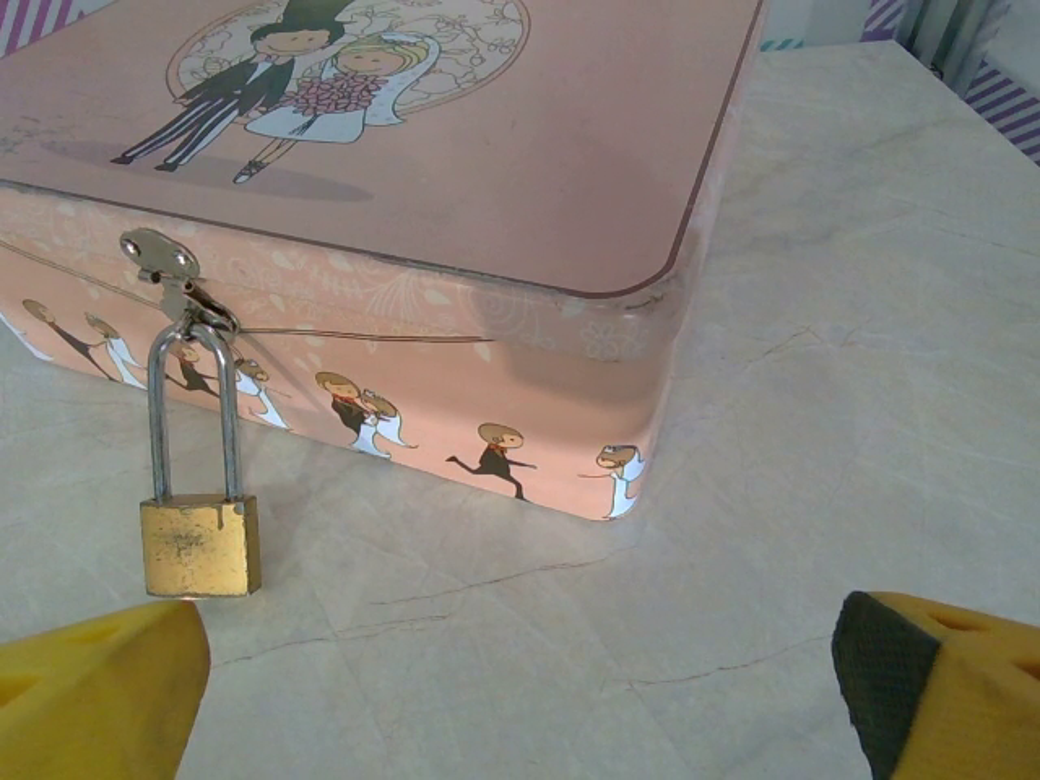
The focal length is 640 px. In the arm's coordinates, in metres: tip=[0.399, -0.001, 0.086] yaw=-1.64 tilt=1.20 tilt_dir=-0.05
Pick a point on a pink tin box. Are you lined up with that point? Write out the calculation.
Pink tin box: pixel (489, 212)
Going straight down, the gripper lands at: (537, 757)
Offset right in the picture ≈ -0.005 m
Offset up in the picture ≈ 0.089 m
Picture right, in the arm's axes = (cos(yaw), sin(yaw)) = (cos(-1.64), sin(-1.64)) = (-0.069, -0.998)
Picture up, in the arm's axes = (-sin(yaw), cos(yaw)) = (0.998, -0.069)
Move = offset right × picture right + offset up × picture up = -0.005 × (-0.069, -0.998) + 0.089 × (0.998, -0.069) = (0.089, -0.001) m
Target = tip + move = (0.399, -0.001) + (0.089, -0.001) = (0.488, -0.002) m
Length of the move = √(0.089² + (-0.001)²) = 0.089 m
Lined up (within 0.02 m)? 0.089 ≥ 0.02, so no
